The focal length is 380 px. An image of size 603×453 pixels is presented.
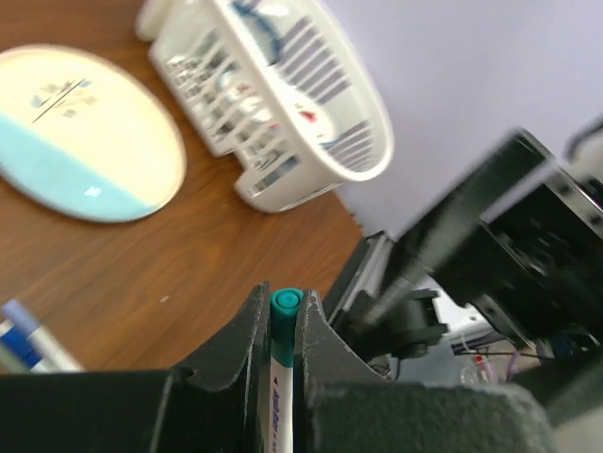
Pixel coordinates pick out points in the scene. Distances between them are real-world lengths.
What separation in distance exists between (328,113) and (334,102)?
5.0 centimetres

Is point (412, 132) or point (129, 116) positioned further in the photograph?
point (412, 132)

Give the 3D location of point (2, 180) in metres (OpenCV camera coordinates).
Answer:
(-0.266, -0.041, 0.343)

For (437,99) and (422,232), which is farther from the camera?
(437,99)

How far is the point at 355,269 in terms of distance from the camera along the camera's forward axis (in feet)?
2.322

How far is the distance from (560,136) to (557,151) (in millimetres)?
25

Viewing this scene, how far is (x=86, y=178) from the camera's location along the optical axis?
391 mm

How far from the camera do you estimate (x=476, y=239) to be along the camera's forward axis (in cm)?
21.4

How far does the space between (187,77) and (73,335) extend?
351 millimetres

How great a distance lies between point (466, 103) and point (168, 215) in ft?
1.709

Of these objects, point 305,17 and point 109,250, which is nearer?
point 109,250

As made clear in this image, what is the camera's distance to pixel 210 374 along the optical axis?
0.068m

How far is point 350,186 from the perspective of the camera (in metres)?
0.824

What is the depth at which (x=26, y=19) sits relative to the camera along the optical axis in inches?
16.76

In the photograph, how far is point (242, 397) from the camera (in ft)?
0.243

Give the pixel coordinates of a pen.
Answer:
(279, 405)

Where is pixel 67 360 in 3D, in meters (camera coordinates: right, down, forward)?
(-0.193, 0.111, 0.315)

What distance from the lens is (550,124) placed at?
0.611 metres
